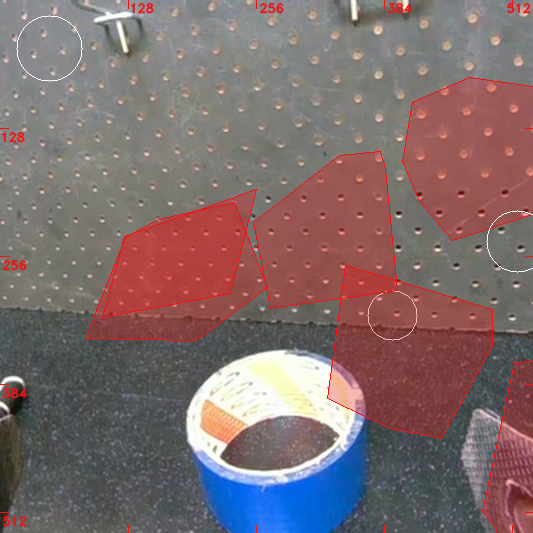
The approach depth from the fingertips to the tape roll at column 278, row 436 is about 11.7 centimetres.
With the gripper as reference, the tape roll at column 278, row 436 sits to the right.
